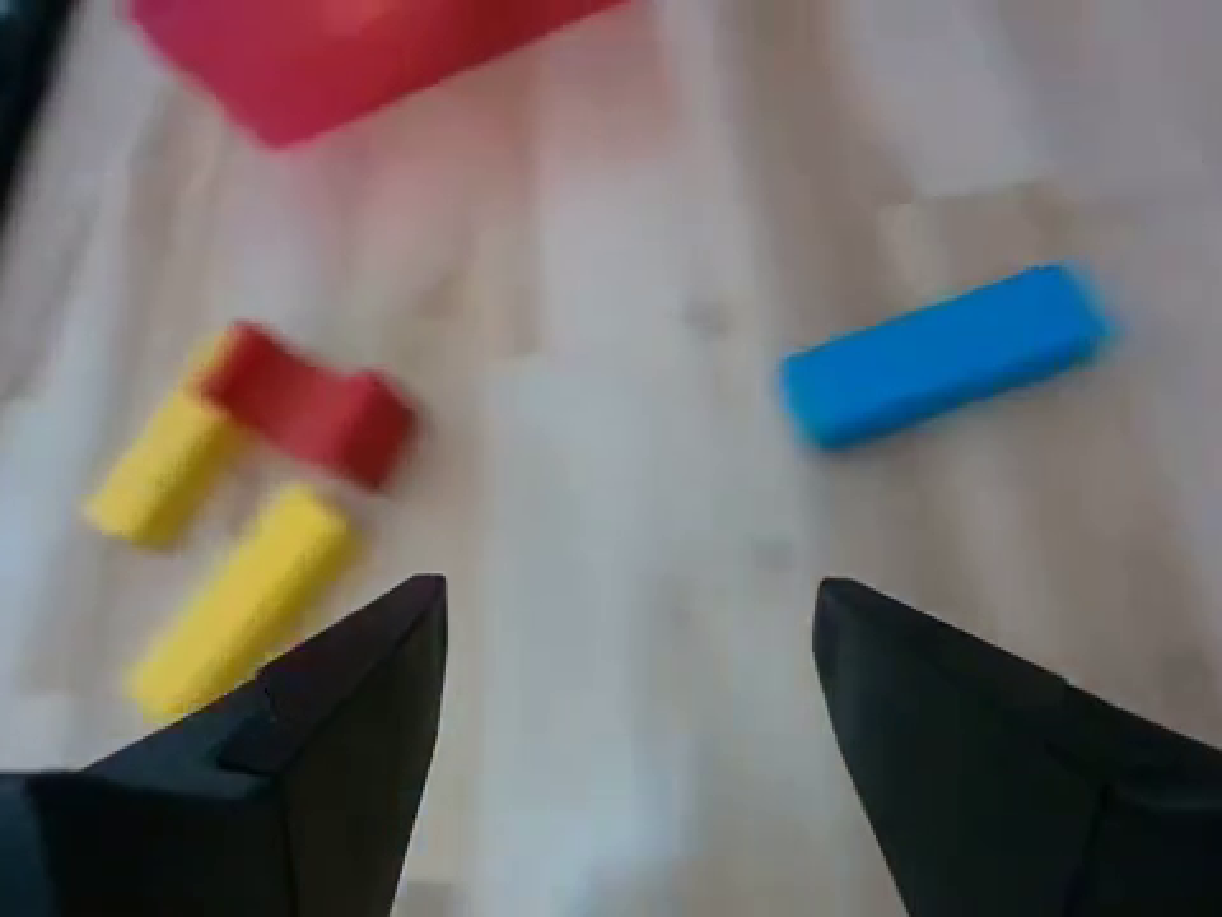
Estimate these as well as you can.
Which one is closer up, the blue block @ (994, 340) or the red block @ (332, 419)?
the blue block
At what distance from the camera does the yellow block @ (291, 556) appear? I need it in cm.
around 23.7cm
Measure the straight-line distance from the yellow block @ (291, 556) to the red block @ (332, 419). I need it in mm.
around 43mm
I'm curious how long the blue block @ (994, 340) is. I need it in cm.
around 7.8cm
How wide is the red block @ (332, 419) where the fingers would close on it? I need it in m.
around 0.029m
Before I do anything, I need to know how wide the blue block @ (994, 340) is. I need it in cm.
around 2.6cm
